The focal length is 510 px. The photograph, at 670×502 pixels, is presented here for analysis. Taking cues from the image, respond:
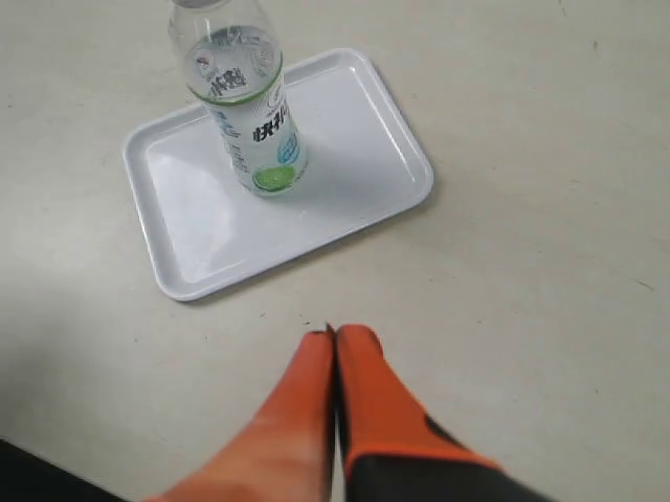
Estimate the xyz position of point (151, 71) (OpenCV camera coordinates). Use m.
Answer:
(-0.198, -0.172, 0.565)

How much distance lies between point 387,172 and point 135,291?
0.251m

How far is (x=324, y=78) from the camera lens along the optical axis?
1.736 feet

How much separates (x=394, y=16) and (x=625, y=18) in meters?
0.229

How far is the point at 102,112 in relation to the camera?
550 millimetres

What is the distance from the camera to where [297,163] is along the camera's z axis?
453 millimetres

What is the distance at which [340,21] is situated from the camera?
562mm

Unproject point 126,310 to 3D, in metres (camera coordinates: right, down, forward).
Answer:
(-0.182, 0.071, 0.455)

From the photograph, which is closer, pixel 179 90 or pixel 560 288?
pixel 560 288

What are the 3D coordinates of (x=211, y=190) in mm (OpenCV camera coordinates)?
(-116, -37, 492)

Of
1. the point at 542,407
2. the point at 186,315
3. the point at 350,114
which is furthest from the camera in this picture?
the point at 350,114

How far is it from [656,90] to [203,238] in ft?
1.440

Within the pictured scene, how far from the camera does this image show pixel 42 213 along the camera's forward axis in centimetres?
50.7

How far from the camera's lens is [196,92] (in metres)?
0.347

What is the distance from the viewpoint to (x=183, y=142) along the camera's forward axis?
51.9 cm

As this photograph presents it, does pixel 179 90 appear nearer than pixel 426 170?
No

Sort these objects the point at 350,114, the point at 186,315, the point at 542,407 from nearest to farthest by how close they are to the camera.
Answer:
the point at 542,407, the point at 186,315, the point at 350,114

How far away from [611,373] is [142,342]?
373 millimetres

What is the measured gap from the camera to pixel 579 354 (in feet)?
1.297

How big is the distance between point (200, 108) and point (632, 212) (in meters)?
0.411

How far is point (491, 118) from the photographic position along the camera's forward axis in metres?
0.489

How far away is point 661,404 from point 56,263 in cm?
51.4

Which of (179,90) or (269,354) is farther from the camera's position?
(179,90)
